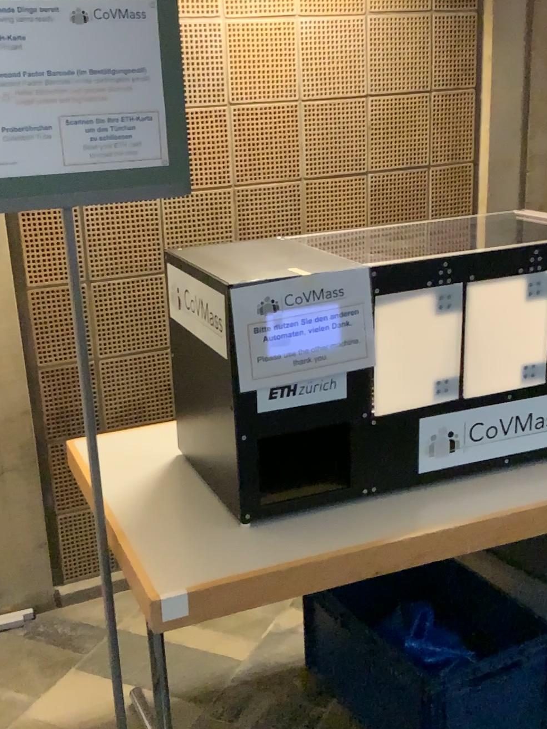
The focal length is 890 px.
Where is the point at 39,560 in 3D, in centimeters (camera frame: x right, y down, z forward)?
(-76, 64, 289)

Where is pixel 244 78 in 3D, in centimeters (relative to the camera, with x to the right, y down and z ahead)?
(-9, -90, 281)

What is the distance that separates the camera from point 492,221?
3058 millimetres

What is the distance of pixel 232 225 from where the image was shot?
9.61ft

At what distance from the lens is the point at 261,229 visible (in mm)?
2971

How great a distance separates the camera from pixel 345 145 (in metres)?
3.02

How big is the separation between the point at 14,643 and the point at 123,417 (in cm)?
77

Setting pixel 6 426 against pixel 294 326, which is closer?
pixel 294 326

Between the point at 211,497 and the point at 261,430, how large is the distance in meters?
0.26

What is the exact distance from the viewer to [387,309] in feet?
6.06

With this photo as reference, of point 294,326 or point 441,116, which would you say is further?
point 441,116

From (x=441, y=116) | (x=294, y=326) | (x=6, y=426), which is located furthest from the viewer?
(x=441, y=116)

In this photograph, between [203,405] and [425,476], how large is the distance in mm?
528

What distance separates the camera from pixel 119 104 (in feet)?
5.38

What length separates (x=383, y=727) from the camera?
2235 mm

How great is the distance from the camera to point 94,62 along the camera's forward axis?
1606 millimetres

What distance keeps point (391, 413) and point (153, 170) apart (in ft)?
2.33

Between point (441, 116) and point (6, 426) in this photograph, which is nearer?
point (6, 426)

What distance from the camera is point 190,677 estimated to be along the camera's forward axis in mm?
2526

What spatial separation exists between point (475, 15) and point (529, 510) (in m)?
1.92

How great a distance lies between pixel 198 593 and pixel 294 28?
1.93 meters

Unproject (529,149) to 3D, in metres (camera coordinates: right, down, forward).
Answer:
(0.95, -0.79, 3.32)

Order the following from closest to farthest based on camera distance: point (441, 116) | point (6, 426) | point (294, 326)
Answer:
point (294, 326), point (6, 426), point (441, 116)
